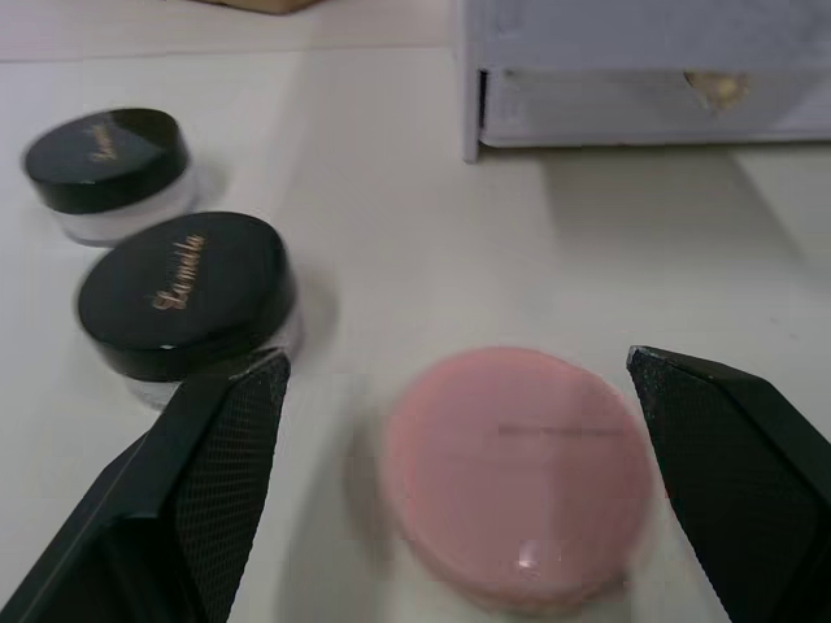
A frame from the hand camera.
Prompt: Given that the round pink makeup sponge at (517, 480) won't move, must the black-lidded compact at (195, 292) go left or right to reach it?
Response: right

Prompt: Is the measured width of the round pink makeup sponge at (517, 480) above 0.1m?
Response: no

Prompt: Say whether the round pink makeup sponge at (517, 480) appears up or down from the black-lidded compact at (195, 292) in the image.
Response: down

